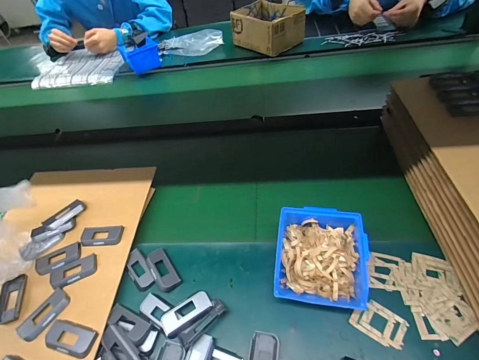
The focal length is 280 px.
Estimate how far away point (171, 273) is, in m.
0.462
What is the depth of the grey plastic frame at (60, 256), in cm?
49.3
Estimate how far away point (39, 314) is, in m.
0.430
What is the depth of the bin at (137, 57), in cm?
93.2
